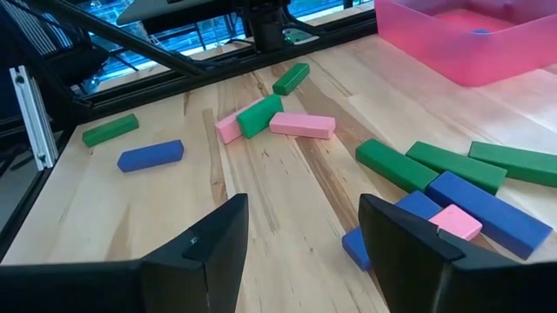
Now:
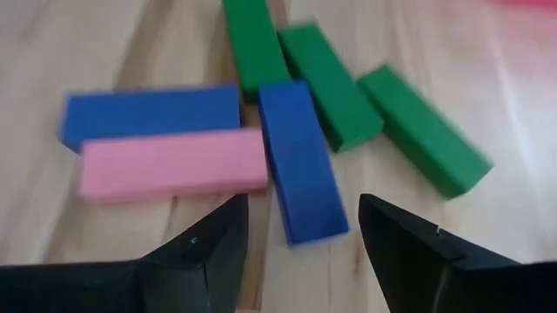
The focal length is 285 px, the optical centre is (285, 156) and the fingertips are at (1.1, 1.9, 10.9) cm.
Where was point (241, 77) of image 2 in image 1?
[416, 185]
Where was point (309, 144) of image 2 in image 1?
[484, 198]
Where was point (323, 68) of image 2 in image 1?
[448, 159]
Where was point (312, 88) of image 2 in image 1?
[453, 172]
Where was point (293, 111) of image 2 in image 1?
[461, 187]
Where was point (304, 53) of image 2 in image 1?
[431, 157]
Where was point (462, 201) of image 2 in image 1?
out of view
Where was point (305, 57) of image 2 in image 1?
[434, 159]
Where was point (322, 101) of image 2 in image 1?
[466, 175]
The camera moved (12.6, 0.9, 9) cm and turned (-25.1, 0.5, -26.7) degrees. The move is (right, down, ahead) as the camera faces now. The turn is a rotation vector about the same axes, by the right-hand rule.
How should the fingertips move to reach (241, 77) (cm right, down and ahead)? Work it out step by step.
Same point in image 1: (416, 185)
Lens distortion: small
With the camera's turn undone = (416, 185) rotated by (25.1, -0.5, 26.7) degrees = (416, 119)
Disparity in x = 416 − 241 = 175 px
Pixels from centre = 416 − 285 = 131 px
Depth = (focal length × move right − pixels from centre × move ahead) ÷ disparity = (285 × 12.6 − 131 × 9) ÷ 175 = (3591 − 1179) ÷ 175 = 2412 ÷ 175 = 13.8 cm
Right of the camera = (x − centre x) × depth ÷ focal length = (241 − 285) × 13.8 ÷ 285 = -2.1 cm
Down from the camera = (y − centre y) × depth ÷ focal length = (77 − 156) × 13.8 ÷ 285 = -3.8 cm
From the fingertips = (right, down, depth) − fingertips = (-2.1, -3.8, 13.8) − (1.1, 1.9, 10.9) = (-3.2, -5.7, 2.9) cm
Would the fingertips close on that exact spot? no
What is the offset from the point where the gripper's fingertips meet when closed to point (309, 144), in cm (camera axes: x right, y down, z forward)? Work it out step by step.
Same point in image 1: (484, 198)
Lens distortion: small
With the camera's turn undone = (484, 198) rotated by (25.1, -0.5, 26.7) degrees = (463, 159)
Disparity in x = 463 − 309 = 154 px
Pixels from centre = 463 − 285 = 178 px
Depth = (focal length × move right − pixels from centre × move ahead) ÷ disparity = (285 × 12.6 − 178 × 9) ÷ 154 = (3591 − 1602) ÷ 154 = 1989 ÷ 154 = 12.9 cm
Right of the camera = (x − centre x) × depth ÷ focal length = (309 − 285) × 12.9 ÷ 285 = 1.1 cm
Down from the camera = (y − centre y) × depth ÷ focal length = (144 − 156) × 12.9 ÷ 285 = -0.5 cm
From the fingertips = (right, down, depth) − fingertips = (1.1, -0.5, 12.9) − (1.1, 1.9, 10.9) = (0.0, -2.4, 2.0) cm
Would the fingertips close on that exact spot? no
